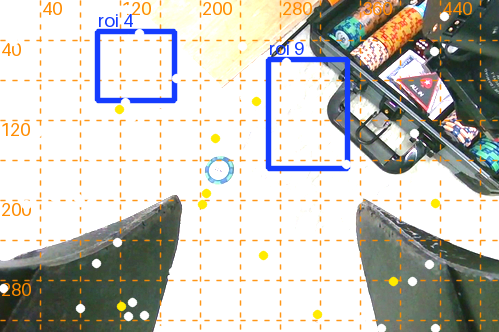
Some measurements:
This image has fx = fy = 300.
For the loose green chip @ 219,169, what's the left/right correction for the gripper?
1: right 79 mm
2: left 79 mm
2
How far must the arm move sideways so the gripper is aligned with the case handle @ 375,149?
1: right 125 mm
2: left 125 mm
1
